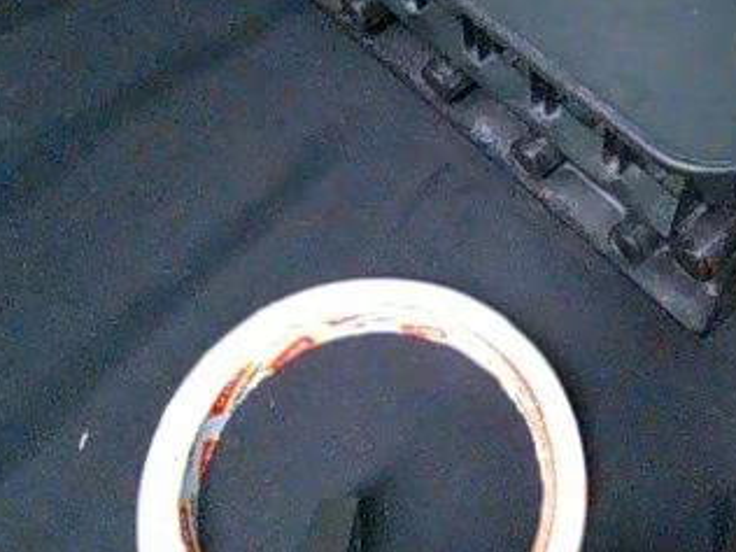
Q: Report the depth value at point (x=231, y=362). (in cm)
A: 21.0 cm.
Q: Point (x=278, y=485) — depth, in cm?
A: 20.7 cm.
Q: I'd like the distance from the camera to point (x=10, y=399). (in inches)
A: 9.0 in.
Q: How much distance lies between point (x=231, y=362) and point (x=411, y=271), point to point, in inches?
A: 1.8 in.
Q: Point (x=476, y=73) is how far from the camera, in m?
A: 0.219 m.
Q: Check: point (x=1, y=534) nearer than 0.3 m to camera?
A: Yes.
